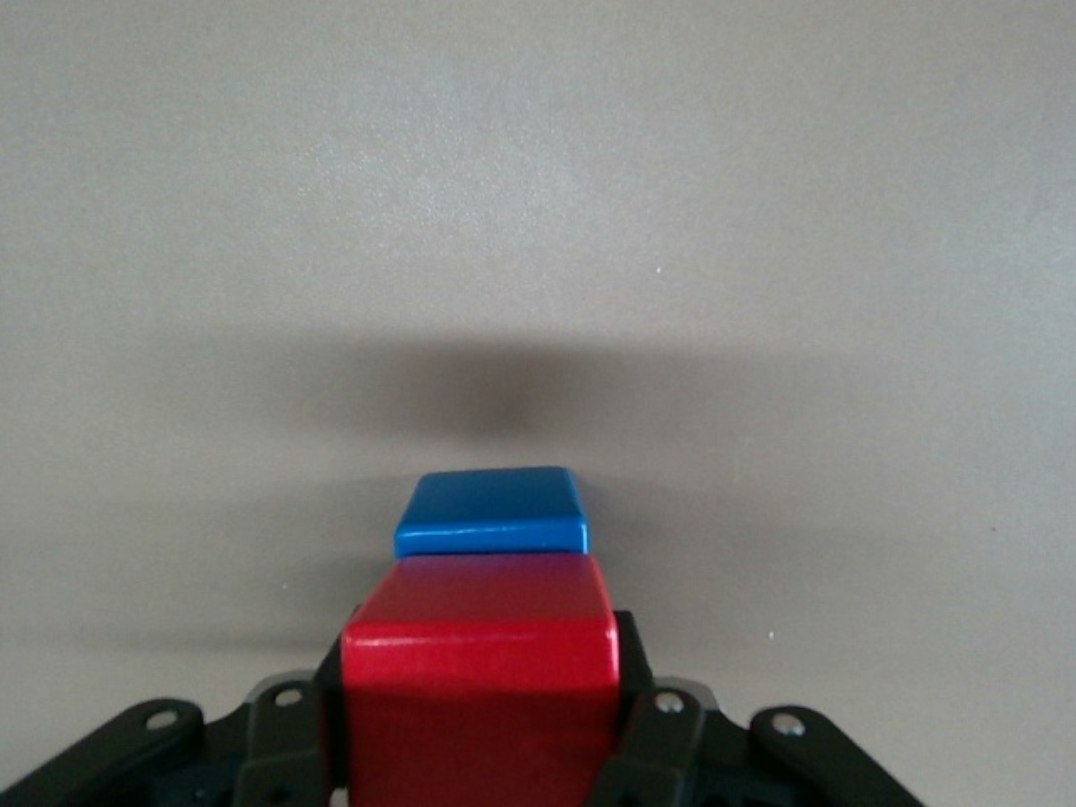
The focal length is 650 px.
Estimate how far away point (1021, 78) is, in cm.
19.6
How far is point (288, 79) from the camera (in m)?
0.186
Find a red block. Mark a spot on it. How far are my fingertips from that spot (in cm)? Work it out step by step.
Where the fingertips would meet: pixel (499, 643), depth ~ 16.4 cm
Red block: pixel (483, 676), depth ~ 11.4 cm
Ahead = object depth - fingertip depth = 11.4 - 16.4 = -5.0 cm
Right of the fingertips ~ 0.0 cm
Down from the fingertips ~ -1.2 cm
Distance = sqrt(ahead**2 + right**2 + down**2) = sqrt((-5.0)**2 + 0.0**2 + (-1.2)**2) = 5.1 cm
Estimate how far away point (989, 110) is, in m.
0.197
